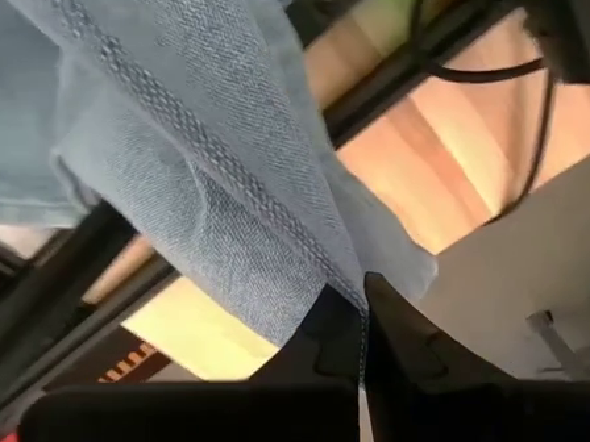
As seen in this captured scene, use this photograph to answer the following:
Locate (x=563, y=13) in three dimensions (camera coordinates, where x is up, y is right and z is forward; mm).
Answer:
(58, 75, 114)

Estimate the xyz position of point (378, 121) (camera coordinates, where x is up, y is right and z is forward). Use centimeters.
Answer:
(6.1, 5.1, 25.8)

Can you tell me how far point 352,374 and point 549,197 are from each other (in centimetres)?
122.7

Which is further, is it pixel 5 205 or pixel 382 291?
pixel 5 205

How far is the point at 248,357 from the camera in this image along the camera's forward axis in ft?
1.13

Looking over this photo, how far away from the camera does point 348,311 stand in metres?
0.08

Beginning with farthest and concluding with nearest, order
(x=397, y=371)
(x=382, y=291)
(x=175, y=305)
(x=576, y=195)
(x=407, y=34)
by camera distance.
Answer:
(x=576, y=195)
(x=175, y=305)
(x=407, y=34)
(x=382, y=291)
(x=397, y=371)

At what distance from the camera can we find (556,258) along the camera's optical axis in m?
1.18

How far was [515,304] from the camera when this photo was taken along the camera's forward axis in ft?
4.14

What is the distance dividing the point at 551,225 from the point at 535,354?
507mm

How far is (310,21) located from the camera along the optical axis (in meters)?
0.21

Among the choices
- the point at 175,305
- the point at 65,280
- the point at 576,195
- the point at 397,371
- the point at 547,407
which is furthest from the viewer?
the point at 576,195

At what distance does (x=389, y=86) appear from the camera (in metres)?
0.23

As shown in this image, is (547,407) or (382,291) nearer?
(547,407)

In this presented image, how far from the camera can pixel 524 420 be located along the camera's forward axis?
3.4 centimetres

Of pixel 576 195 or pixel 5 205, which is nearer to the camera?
pixel 5 205

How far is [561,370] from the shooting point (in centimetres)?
134.1

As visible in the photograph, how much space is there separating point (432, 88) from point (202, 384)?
248 mm

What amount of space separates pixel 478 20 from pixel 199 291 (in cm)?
24.7

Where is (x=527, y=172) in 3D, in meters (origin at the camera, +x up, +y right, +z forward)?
(0.032, 0.157, 0.279)

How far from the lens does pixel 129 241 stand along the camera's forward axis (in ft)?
0.56

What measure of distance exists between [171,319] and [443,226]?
0.21m

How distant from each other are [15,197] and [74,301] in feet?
0.50
